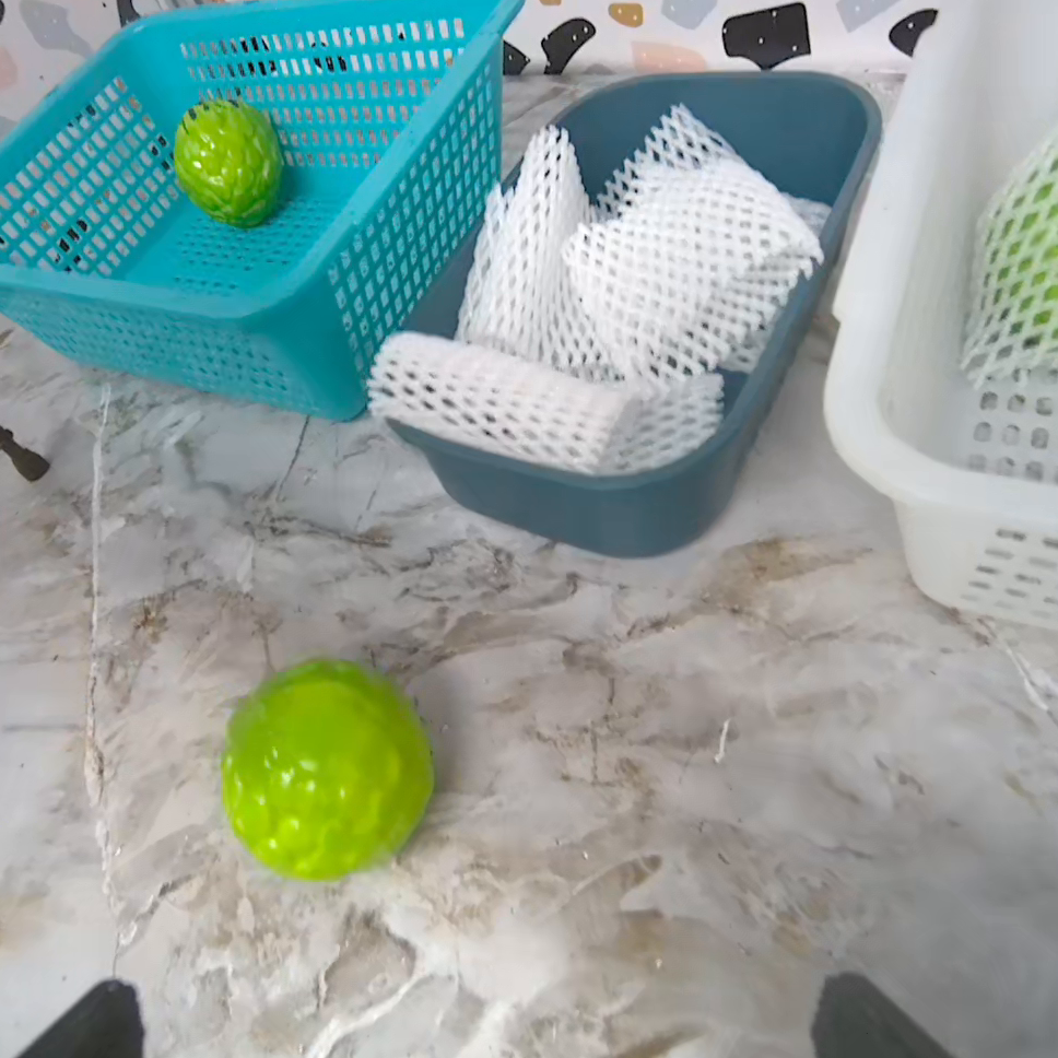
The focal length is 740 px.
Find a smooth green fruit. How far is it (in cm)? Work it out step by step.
Location: (325, 768)
Opposite edges: (225, 812), (422, 727)
Apparent size = √((422 − 225)² + (812 − 727)²) = 215 px
Actual size ≈ 7.1 cm
Depth = focal length × actual size ÷ apparent size = 740 × 7.1 ÷ 215 = 24.4 cm
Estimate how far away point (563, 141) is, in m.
0.341
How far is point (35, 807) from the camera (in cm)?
34.7
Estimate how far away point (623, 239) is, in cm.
32.9
